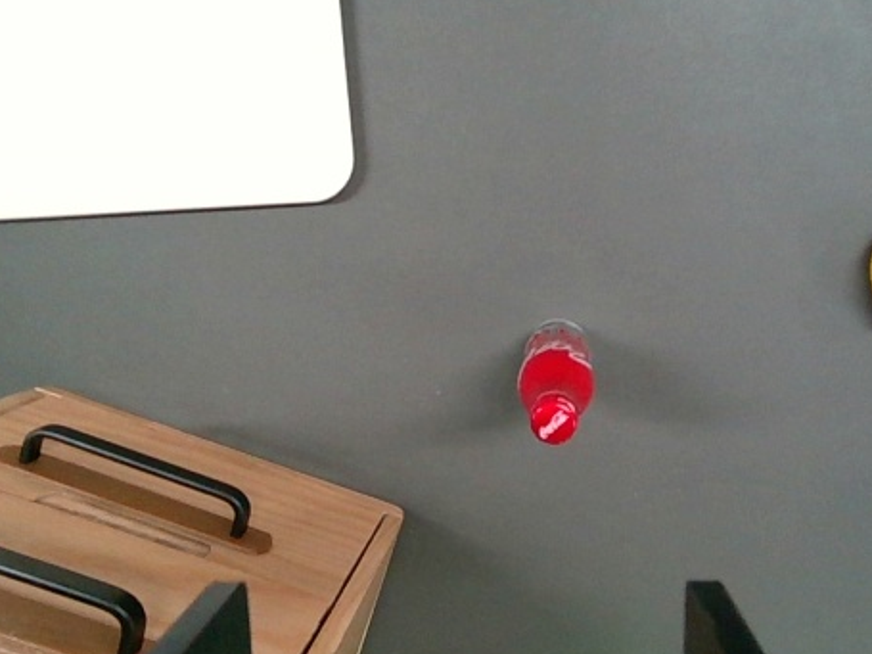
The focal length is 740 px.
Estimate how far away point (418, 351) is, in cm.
61.7
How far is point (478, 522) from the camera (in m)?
0.65
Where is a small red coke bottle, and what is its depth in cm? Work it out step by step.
Position in the image: (558, 371)
Endpoints: (518, 382), (593, 382)
Apparent span = 593 - 518 = 75 px
Physical span: about 5.0 cm
Depth = focal length * physical span / apparent span = 740 * 5.0 / 75 = 49.3 cm
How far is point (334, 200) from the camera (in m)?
0.59
